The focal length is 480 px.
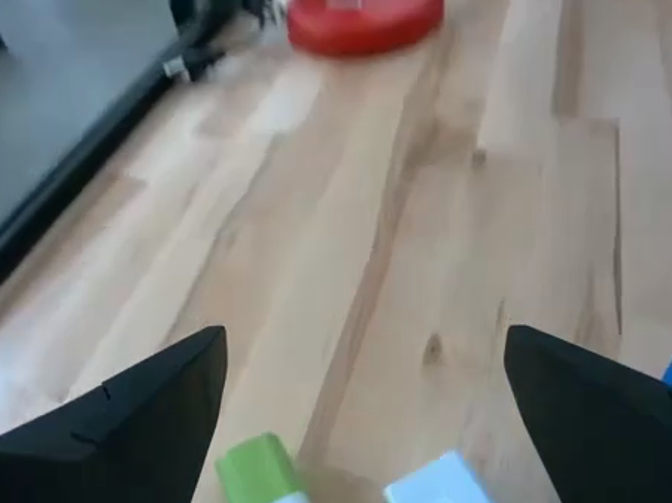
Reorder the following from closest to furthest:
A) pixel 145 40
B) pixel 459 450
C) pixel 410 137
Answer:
pixel 459 450 → pixel 410 137 → pixel 145 40

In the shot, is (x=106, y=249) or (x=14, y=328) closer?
(x=14, y=328)

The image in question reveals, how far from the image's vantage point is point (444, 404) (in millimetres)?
223

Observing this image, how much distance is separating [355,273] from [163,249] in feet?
0.419

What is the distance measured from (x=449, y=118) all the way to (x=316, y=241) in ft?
0.470

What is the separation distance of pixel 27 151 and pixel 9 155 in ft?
0.269

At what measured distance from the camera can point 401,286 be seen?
0.268m

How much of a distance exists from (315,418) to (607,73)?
32.8 centimetres

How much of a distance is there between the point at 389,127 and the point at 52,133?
7.022ft

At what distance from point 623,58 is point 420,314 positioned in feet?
0.903

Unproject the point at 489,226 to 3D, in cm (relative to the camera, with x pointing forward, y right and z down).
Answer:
(28.5, 9.0, -1.4)

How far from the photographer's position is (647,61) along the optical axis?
0.364 meters

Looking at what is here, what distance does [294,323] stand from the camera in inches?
10.27

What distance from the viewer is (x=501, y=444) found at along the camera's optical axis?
20.9cm

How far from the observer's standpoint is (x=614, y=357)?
226 mm

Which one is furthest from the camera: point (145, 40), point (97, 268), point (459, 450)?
point (145, 40)

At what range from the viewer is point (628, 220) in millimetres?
275

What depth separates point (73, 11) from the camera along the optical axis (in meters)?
2.813

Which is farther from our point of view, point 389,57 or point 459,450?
point 389,57

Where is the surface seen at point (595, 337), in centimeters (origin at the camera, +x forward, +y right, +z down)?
(23.4, 12.5, 4.1)

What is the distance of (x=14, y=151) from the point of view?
1998 millimetres

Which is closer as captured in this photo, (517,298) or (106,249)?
(517,298)

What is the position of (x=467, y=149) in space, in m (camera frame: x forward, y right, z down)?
(0.330, 0.089, -0.069)
